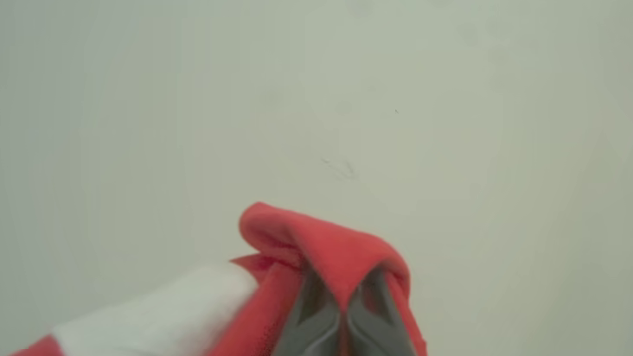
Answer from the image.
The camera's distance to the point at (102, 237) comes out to 377 mm.
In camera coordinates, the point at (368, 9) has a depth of 476 mm.
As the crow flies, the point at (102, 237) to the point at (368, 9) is 345 mm.
